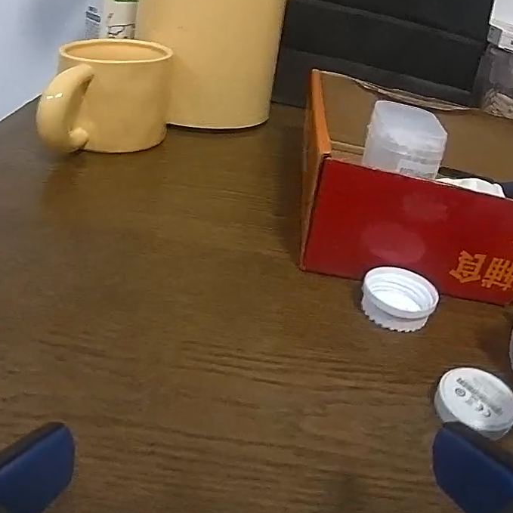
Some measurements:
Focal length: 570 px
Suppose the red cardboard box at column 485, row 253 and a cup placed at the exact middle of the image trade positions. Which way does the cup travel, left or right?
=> right
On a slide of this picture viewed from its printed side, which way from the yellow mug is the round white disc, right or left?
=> right
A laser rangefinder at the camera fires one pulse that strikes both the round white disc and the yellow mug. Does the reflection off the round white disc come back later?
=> no
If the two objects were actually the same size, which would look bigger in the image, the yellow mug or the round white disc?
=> the round white disc
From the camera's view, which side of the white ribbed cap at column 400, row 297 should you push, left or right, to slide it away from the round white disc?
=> right
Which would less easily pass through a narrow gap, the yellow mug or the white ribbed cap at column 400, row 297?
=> the yellow mug
